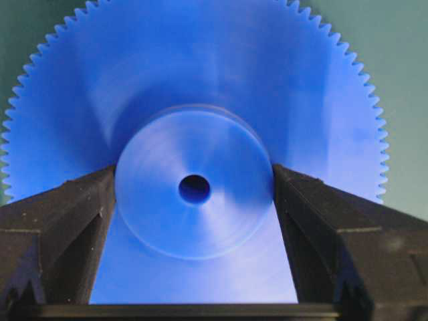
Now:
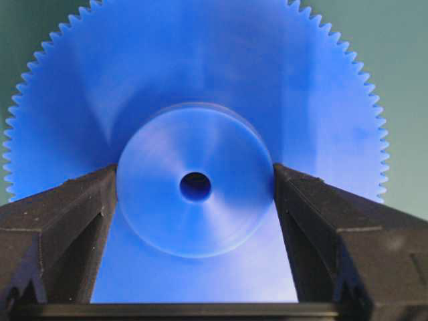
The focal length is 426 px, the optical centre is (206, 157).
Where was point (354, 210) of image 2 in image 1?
on the gripper
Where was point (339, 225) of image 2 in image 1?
on the gripper
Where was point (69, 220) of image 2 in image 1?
on the gripper
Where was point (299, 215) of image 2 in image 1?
on the gripper
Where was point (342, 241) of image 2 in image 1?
on the gripper
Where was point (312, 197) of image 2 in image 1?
on the gripper
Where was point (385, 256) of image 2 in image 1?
on the gripper
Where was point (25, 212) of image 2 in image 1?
on the gripper
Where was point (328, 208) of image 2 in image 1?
on the gripper
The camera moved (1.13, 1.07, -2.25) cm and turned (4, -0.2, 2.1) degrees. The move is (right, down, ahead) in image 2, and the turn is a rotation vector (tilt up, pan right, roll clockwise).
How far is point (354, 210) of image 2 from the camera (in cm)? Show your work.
In image 1: it moves with the camera, so can't triangulate
Depth ~ 10.7 cm
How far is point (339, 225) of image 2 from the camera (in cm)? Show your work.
In image 1: it moves with the camera, so can't triangulate
Depth ~ 9.9 cm
